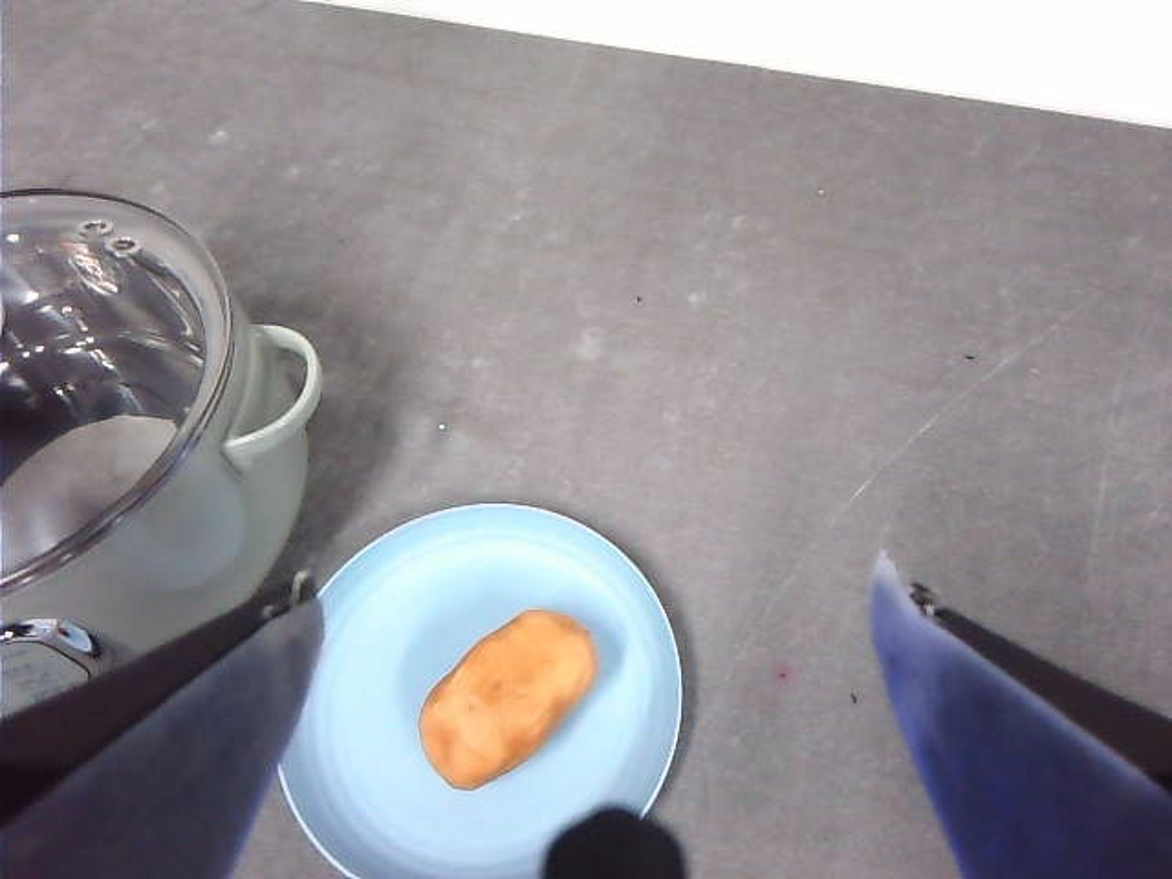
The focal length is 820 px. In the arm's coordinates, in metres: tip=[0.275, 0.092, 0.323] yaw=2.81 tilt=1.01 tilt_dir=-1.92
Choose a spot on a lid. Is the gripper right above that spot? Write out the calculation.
Lid: pixel (90, 365)
Going straight down, the gripper lands: below the image
Gap right in the image ≈ -0.278 m
Gap up in the image ≈ 0.250 m
Image right, in the arm's axes = (cos(yaw), sin(yaw)) = (cos(2.81), sin(2.81)) = (-0.946, 0.326)
Image up, in the arm's axes = (-sin(yaw), cos(yaw)) = (-0.326, -0.946)
Move = gap right × image right + gap up × image up = -0.278 × (-0.946, 0.326) + 0.250 × (-0.326, -0.946) = (0.181, -0.327) m
Target = tip + move = (0.275, 0.092) + (0.181, -0.327) = (0.456, -0.235) m
Length of the move = √(0.181² + (-0.327)²) = 0.374 m
Lined up (within 0.02 m)? 0.374 ≥ 0.02, so no
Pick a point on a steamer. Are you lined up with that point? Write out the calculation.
Steamer: pixel (202, 513)
Going straight down, the gripper lands: below the image
Gap right in the image ≈ -0.173 m
Gap up in the image ≈ 0.138 m
Image right, in the arm's axes = (cos(yaw), sin(yaw)) = (cos(2.81), sin(2.81)) = (-0.946, 0.326)
Image up, in the arm's axes = (-sin(yaw), cos(yaw)) = (-0.326, -0.946)
Move = gap right × image right + gap up × image up = -0.173 × (-0.946, 0.326) + 0.138 × (-0.326, -0.946) = (0.119, -0.187) m
Target = tip + move = (0.275, 0.092) + (0.119, -0.187) = (0.394, -0.095) m
Length of the move = √(0.119² + (-0.187)²) = 0.222 m
Lined up (within 0.02 m)? 0.222 ≥ 0.02, so no
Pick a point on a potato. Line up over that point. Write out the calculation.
Potato: pixel (508, 698)
Going straight down, the gripper lands: below the image
Gap right in the image ≈ -0.032 m
Gap up in the image ≈ 0.068 m
Image right, in the arm's axes = (cos(yaw), sin(yaw)) = (cos(2.81), sin(2.81)) = (-0.946, 0.326)
Image up, in the arm's axes = (-sin(yaw), cos(yaw)) = (-0.326, -0.946)
Move = gap right × image right + gap up × image up = -0.032 × (-0.946, 0.326) + 0.068 × (-0.326, -0.946) = (0.008, -0.075) m
Target = tip + move = (0.275, 0.092) + (0.008, -0.075) = (0.283, 0.017) m
Length of the move = √(0.008² + (-0.075)²) = 0.075 m
Already lined up (within 0.02 m)? 0.075 ≥ 0.02, so no
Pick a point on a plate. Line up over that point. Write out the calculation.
Plate: pixel (385, 625)
Going straight down, the gripper lands: below the image
Gap right in the image ≈ -0.104 m
Gap up in the image ≈ 0.123 m
Image right, in the arm's axes = (cos(yaw), sin(yaw)) = (cos(2.81), sin(2.81)) = (-0.946, 0.326)
Image up, in the arm's axes = (-sin(yaw), cos(yaw)) = (-0.326, -0.946)
Move = gap right × image right + gap up × image up = -0.104 × (-0.946, 0.326) + 0.123 × (-0.326, -0.946) = (0.058, -0.150) m
Target = tip + move = (0.275, 0.092) + (0.058, -0.150) = (0.333, -0.058) m
Length of the move = √(0.058² + (-0.150)²) = 0.161 m
Already lined up (within 0.02 m)? 0.161 ≥ 0.02, so no
